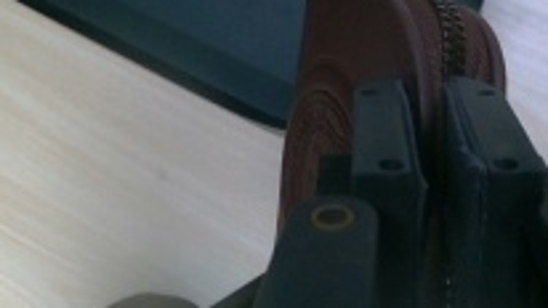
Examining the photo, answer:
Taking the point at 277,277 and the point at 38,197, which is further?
the point at 38,197

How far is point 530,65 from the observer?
24.4 centimetres

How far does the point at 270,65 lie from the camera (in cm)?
28.2

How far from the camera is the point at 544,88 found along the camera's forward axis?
9.58 inches

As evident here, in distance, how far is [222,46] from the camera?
0.290 meters

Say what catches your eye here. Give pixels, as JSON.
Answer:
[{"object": "pouch", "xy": [368, 43]}]

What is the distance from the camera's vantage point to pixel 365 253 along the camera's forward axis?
66 millimetres

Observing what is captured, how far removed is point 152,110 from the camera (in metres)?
0.306

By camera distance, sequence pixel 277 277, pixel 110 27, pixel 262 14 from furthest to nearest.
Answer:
pixel 110 27, pixel 262 14, pixel 277 277

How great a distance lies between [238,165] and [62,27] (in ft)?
0.396

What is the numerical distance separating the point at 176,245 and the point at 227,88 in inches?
3.27

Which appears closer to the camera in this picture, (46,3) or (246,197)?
(246,197)

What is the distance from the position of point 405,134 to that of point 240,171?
0.208 meters

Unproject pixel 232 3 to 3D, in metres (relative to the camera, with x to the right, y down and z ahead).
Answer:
(-0.020, -0.074, 0.286)

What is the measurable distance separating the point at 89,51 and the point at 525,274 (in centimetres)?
28.0

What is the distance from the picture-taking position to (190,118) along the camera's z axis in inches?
11.80

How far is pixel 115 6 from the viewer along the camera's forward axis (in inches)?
12.13

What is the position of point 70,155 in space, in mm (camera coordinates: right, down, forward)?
(-103, -1, 324)
